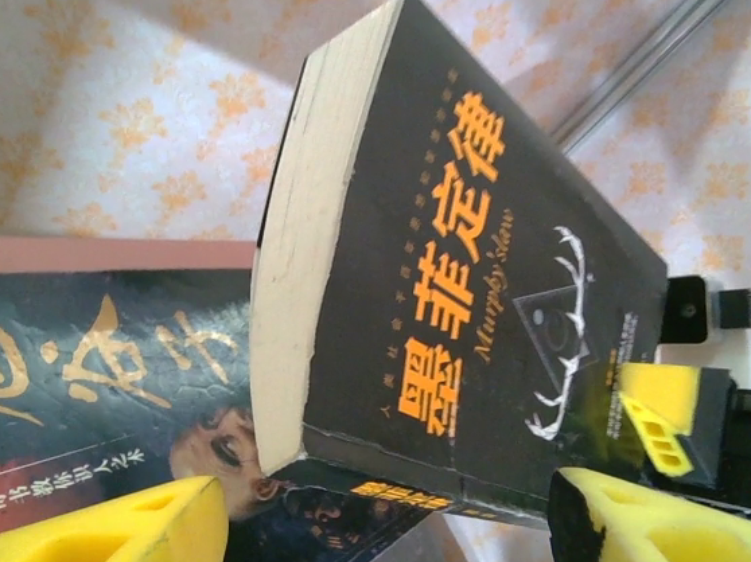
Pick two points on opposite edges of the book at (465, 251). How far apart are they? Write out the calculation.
Actual size ≈ 14.6 cm
Edges: (427, 509), (491, 77)
Apparent size = sqrt((491 - 427)^2 + (509 - 77)^2) = 437 px
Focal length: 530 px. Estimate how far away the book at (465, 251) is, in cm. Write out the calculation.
Distance from the camera = focal length * actual size / apparent size = 530 * 14.6 / 437 = 17.7 cm
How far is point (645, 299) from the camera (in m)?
0.27
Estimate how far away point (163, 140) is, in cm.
48.9
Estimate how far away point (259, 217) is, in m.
0.64
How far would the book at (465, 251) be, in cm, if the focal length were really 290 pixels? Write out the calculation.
Distance from the camera = focal length * actual size / apparent size = 290 * 14.6 / 437 = 9.7 cm
